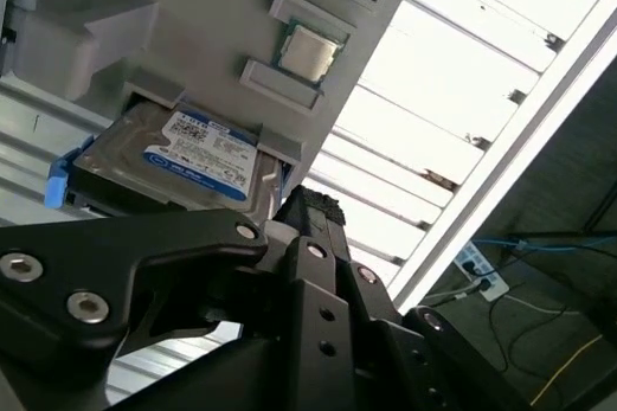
Question: How wide do my fingers need to spread to hold the small silver chip located at x=307, y=56? Answer in a sentence.
Answer: The width of the small silver chip located at x=307, y=56 is 3.4 centimetres.

